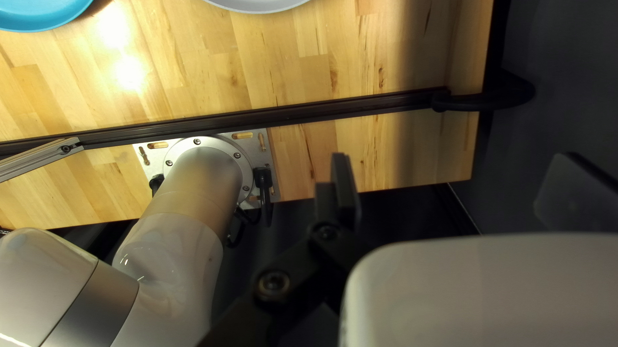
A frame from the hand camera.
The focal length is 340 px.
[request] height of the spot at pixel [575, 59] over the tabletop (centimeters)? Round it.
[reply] 2 cm
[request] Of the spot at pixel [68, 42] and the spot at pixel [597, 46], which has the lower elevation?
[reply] The spot at pixel [68, 42]
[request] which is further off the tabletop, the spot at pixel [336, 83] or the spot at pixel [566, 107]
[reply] The spot at pixel [566, 107]
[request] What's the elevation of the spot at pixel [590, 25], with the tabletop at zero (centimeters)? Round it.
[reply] 2 cm
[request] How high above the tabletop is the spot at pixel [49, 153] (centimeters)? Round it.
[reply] 5 cm
